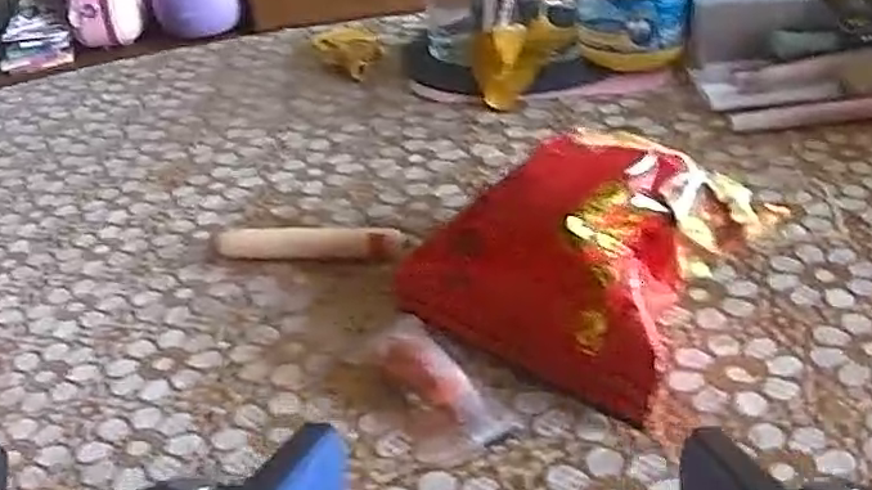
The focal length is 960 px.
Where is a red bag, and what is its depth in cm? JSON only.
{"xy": [563, 286], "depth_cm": 29.0}
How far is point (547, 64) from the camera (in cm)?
52.7
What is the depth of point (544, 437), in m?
0.280
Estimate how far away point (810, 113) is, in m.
0.443
